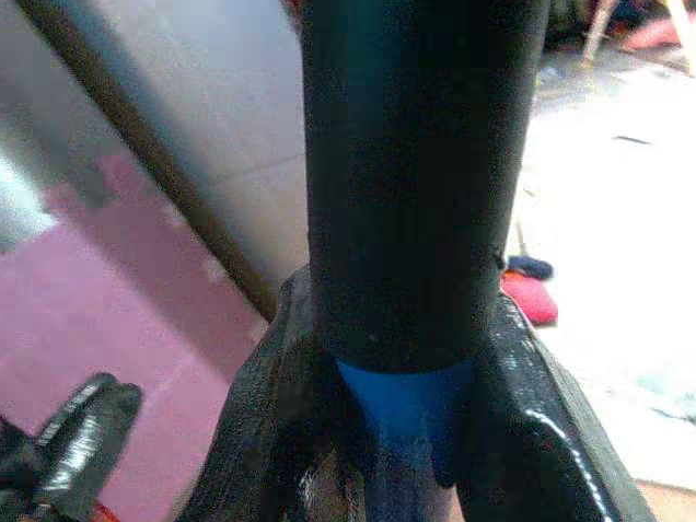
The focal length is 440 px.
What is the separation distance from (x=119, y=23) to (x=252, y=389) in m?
0.731

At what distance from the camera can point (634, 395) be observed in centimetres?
89.5

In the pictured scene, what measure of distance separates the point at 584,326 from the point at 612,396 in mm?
200

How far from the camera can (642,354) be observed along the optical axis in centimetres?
95.2

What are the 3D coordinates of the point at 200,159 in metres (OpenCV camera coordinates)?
(-0.247, -0.172, 0.749)

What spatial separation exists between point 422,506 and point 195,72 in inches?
26.36

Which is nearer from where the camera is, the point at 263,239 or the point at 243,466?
the point at 243,466

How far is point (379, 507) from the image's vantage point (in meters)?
0.071

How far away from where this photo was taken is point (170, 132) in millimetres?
725

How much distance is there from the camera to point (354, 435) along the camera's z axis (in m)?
0.066

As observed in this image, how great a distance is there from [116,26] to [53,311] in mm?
408

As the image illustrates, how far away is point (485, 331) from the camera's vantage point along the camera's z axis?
2.41 inches

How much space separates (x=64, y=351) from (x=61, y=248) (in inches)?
4.71

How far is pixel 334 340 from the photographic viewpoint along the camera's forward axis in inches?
2.40

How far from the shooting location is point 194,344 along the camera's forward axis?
2.130 feet

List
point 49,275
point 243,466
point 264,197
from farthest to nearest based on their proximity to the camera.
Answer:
point 264,197
point 49,275
point 243,466

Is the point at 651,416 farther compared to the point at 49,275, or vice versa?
the point at 651,416

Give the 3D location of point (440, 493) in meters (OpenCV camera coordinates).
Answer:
(0.015, 0.037, 0.072)

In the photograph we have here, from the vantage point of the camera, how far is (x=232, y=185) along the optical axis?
29.84 inches

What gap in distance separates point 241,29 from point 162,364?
17.50 inches

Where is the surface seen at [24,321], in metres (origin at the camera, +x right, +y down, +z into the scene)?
(-0.352, 0.065, 0.488)

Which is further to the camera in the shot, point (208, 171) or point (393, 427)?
point (208, 171)

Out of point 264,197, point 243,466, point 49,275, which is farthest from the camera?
point 264,197
